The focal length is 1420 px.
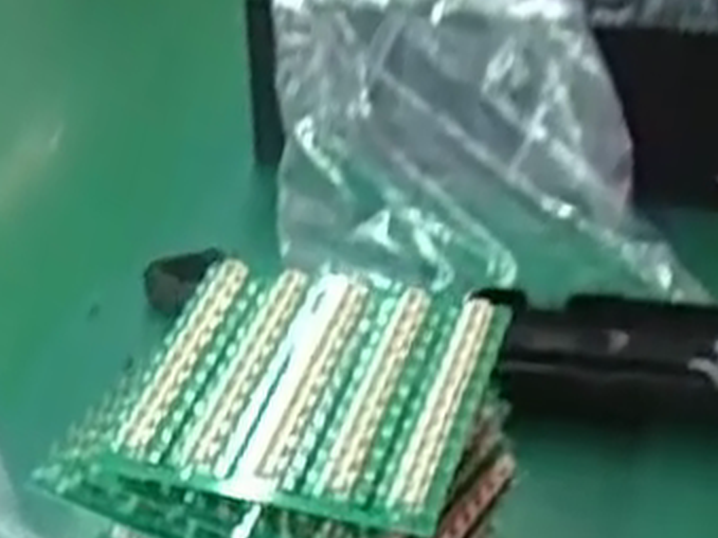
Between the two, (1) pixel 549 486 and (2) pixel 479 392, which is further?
(1) pixel 549 486

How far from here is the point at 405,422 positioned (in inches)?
14.12

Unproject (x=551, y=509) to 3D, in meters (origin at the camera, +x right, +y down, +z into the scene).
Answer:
(0.066, 0.082, 0.478)

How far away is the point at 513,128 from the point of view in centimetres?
59.1

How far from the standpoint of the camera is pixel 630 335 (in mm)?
541

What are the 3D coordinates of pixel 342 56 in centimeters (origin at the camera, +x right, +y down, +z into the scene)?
(-0.7, -9.2, 62.2)

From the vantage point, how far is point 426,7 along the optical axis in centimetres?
62.5

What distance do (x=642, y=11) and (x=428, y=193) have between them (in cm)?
21.2

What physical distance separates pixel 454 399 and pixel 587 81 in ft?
0.837

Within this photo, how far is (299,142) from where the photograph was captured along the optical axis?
2.016 feet

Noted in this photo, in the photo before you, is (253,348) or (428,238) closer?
(253,348)

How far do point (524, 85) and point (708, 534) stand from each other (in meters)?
0.206

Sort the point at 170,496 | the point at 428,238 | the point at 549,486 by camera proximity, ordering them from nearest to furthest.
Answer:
the point at 170,496 → the point at 549,486 → the point at 428,238

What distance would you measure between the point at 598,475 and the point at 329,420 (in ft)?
0.537

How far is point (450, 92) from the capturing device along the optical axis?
1.956 feet

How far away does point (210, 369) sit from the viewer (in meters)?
0.381

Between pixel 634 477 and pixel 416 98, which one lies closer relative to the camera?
pixel 634 477

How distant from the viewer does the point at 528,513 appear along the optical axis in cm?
47.5

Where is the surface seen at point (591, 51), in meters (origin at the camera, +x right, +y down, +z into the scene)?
(0.097, -0.091, 0.593)

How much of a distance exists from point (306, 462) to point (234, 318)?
0.061 meters

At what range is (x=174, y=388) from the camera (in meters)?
0.375

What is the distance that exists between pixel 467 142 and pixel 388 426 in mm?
254

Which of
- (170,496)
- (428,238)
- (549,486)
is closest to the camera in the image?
(170,496)
